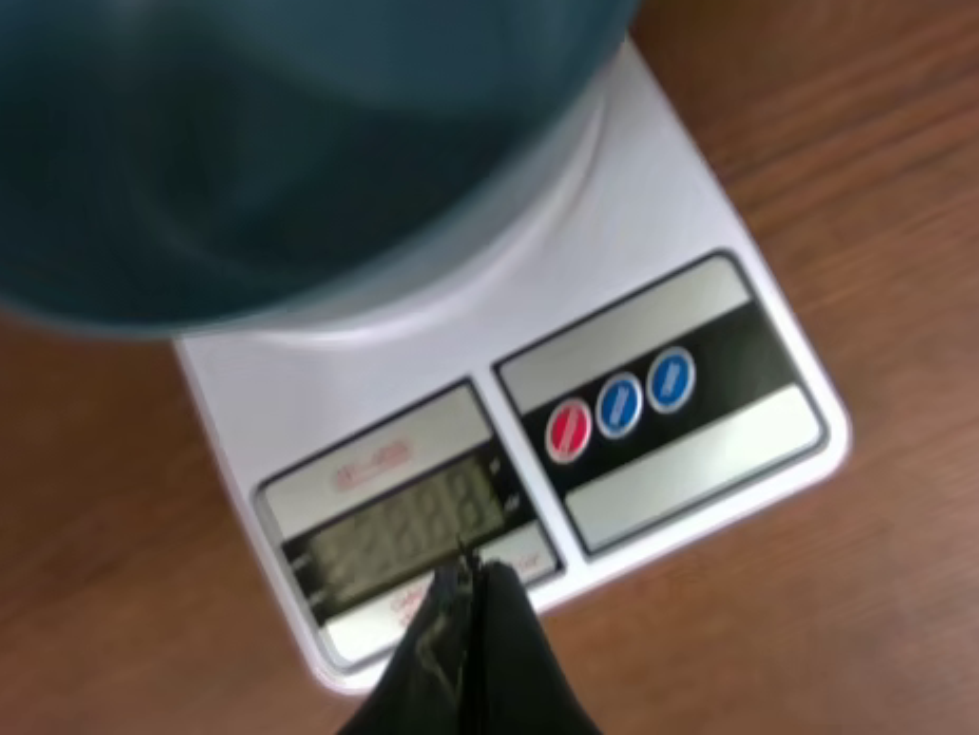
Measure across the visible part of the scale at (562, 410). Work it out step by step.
True size: about 15.4 cm
Edge pixels: (246, 525), (754, 245)
Size in pixels = sqrt((754 - 246)^2 + (525 - 245)^2) = 580 px
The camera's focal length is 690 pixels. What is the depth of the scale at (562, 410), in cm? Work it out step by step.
Depth = focal length * true size / size in pixels = 690 * 15.4 / 580 = 18.3 cm
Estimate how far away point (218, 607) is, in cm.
20.6
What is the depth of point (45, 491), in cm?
22.4
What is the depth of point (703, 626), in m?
0.181
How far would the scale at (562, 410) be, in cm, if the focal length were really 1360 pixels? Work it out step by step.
Depth = focal length * true size / size in pixels = 1360 * 15.4 / 580 = 36.1 cm
